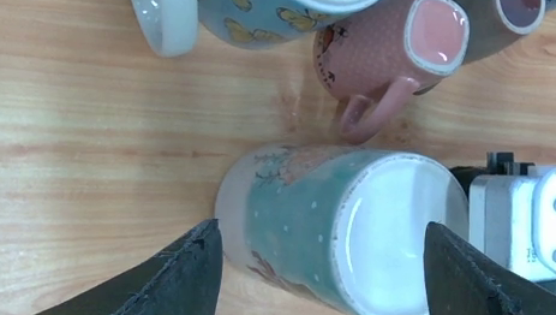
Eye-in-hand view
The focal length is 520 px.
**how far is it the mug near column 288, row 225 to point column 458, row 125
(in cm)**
21.5 cm

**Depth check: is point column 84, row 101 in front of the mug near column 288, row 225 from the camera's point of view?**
no

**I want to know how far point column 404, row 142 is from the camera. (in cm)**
37.7 cm

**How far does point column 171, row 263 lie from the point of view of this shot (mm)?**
108 mm

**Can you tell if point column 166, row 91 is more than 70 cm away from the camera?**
no

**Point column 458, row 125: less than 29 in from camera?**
yes

